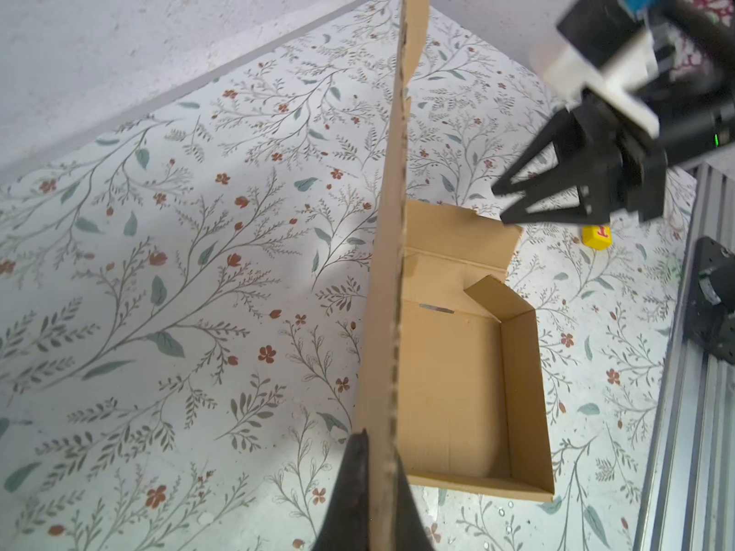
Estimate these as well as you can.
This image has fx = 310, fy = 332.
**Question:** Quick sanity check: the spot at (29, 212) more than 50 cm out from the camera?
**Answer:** nope

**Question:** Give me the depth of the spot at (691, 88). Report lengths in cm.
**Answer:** 19.7 cm

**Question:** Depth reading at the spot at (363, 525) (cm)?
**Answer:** 6.2 cm

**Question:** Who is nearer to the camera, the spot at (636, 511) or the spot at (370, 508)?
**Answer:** the spot at (370, 508)

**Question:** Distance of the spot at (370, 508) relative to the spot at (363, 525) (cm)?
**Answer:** 0.6 cm

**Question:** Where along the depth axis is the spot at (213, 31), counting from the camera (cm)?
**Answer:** 45.4 cm

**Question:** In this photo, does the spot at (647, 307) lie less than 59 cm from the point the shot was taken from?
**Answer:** yep

